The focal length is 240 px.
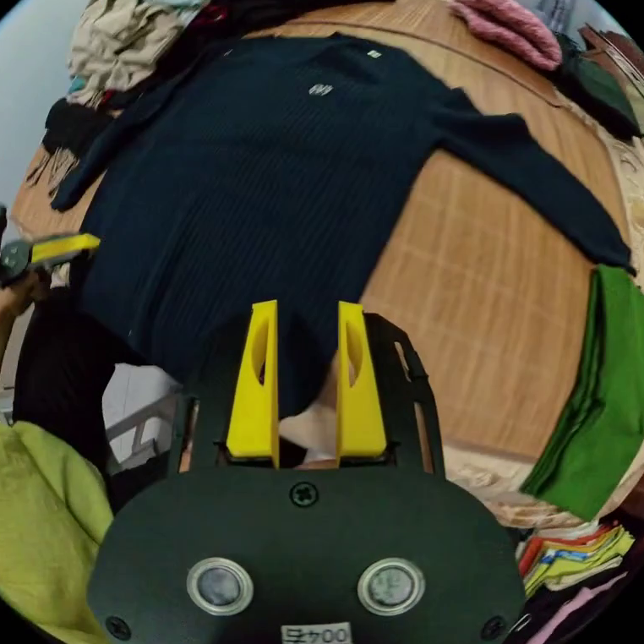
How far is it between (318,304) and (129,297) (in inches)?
11.06

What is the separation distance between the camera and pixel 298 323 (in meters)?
0.250

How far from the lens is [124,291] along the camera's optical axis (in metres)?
0.275

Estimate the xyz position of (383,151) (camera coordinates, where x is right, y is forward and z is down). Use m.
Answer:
(0.083, 0.252, -0.219)

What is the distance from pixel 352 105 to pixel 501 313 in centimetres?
35.8

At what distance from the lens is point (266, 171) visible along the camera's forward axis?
0.871 feet

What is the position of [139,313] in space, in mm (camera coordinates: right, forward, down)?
(-252, 265, -10)

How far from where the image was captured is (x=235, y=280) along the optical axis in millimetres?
260

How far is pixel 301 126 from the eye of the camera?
10.45 inches

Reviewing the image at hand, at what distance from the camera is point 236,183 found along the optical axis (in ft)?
0.878

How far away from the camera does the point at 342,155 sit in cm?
25.8

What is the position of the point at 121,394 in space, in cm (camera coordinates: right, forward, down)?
(-121.6, 107.0, 45.8)

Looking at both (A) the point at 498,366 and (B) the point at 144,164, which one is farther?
(B) the point at 144,164

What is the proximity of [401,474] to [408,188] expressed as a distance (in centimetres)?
29.6

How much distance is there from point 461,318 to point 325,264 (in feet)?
0.549

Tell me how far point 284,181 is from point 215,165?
116 mm

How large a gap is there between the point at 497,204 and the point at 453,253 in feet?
0.375

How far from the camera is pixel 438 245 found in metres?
0.251

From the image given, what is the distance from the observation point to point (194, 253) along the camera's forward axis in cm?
26.6
